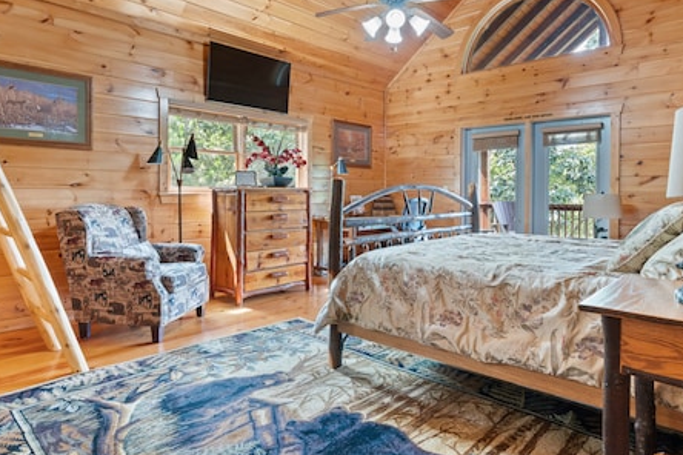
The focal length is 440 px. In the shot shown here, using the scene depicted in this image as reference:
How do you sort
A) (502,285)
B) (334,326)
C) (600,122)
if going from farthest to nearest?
(600,122)
(334,326)
(502,285)

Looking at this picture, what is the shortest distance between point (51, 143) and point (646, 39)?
214 inches

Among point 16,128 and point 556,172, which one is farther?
point 556,172

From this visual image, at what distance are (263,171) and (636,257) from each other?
3847mm

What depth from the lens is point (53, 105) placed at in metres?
3.53

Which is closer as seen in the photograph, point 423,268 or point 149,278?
point 423,268

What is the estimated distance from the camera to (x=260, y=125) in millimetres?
5005

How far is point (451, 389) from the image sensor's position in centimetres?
239

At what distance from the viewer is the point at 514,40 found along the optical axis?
16.4 feet

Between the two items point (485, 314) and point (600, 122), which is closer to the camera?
point (485, 314)

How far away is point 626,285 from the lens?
1461 millimetres

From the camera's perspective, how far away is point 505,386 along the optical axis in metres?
2.40

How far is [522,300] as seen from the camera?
183 centimetres

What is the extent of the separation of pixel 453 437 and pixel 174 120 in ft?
12.4

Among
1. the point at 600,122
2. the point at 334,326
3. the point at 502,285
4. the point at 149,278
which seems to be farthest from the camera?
the point at 600,122

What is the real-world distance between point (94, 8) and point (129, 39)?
1.15ft

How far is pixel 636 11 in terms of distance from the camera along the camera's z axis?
162 inches

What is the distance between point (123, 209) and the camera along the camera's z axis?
3701 millimetres

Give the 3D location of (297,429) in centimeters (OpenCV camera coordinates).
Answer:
(-19, 88, 202)

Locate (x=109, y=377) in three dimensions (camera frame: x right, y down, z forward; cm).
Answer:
(-131, 84, 259)

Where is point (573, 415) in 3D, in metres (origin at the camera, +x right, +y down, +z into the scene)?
(1.07, 0.87, 2.09)

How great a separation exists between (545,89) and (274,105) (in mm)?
3026

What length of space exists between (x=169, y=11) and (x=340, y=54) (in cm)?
210
